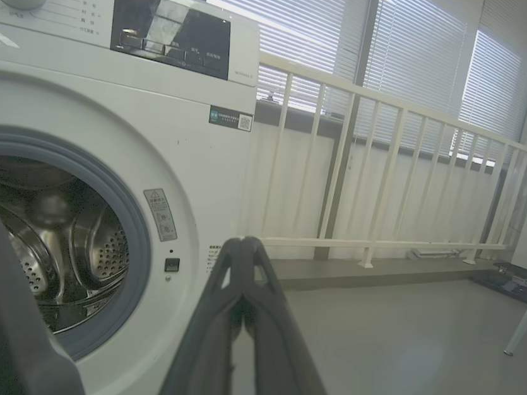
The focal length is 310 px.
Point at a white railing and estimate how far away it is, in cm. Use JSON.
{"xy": [454, 191], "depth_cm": 178.1}
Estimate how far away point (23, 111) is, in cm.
32.8
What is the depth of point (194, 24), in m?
0.40
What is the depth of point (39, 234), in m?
0.62
